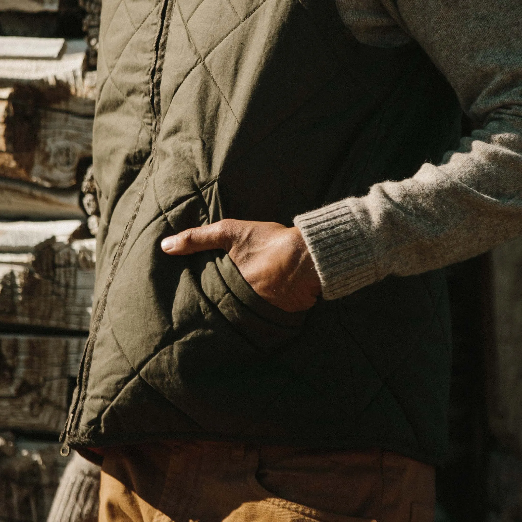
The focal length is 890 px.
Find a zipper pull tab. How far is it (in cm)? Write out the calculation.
Position in the image: (65, 444)
Endpoints: (63, 456), (71, 412)
Span in the image = sqrt((71 - 63)^2 + (456 - 412)^2) = 45 px
Actual span ≈ 5.0 cm
Distance = focal length * actual span / span in the image = 890 * 5.0 / 45 = 98.9 cm
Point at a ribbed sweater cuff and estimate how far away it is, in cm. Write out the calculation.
Position in the image: (338, 248)
Endpoints: (322, 208), (354, 290)
Span in the image = sqrt((354 - 322)^2 + (290 - 208)^2) = 88 px
Actual span ≈ 8.3 cm
Distance = focal length * actual span / span in the image = 890 * 8.3 / 88 = 83.9 cm
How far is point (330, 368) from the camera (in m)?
0.911
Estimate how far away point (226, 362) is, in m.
0.894
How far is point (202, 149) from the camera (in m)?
0.904
